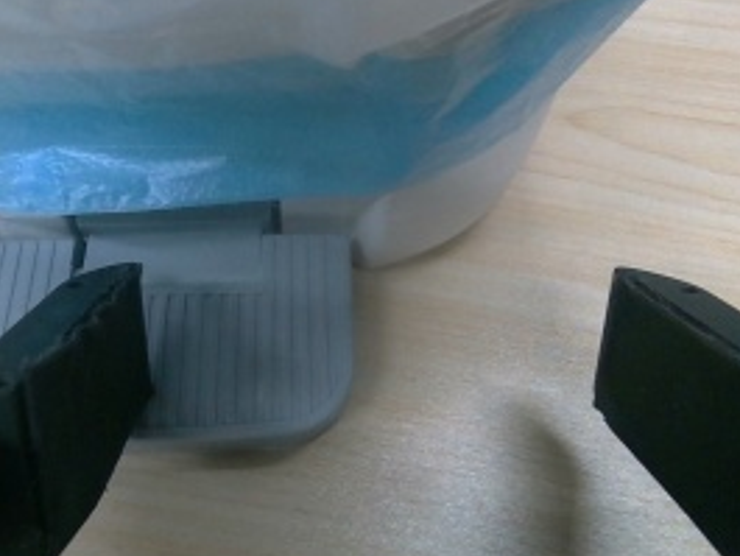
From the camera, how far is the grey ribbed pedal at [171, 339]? About 9.3 cm
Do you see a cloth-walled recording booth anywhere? No
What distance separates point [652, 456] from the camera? About 8.4 cm
